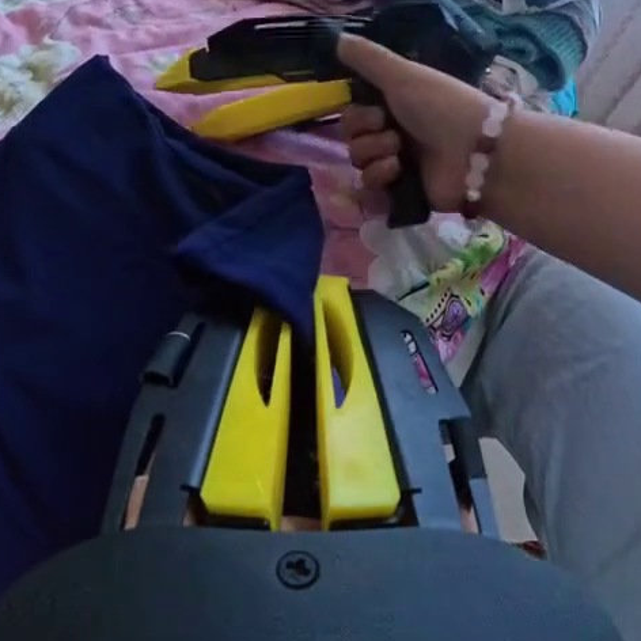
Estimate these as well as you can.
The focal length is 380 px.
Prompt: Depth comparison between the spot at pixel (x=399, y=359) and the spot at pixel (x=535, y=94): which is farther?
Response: It would be the spot at pixel (x=535, y=94).

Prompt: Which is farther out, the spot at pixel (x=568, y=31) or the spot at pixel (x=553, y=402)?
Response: The spot at pixel (x=568, y=31) is the more distant one.

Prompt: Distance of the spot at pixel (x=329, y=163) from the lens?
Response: It's roughly 0.276m from the lens.

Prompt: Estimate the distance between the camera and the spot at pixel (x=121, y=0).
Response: Depth: 0.349m.

